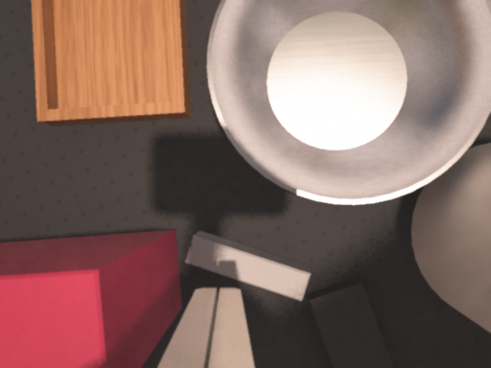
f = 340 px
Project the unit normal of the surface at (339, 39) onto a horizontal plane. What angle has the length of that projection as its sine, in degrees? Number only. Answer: 0
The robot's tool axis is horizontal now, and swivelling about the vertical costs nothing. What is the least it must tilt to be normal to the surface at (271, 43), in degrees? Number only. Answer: 57
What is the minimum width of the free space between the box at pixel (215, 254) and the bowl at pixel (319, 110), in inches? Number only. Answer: 1.3
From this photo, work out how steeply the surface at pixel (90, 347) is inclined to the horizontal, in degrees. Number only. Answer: 0
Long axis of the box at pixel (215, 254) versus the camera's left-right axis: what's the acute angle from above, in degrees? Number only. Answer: 17
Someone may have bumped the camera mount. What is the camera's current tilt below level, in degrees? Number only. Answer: 86
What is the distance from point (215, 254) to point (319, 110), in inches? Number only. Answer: 3.1
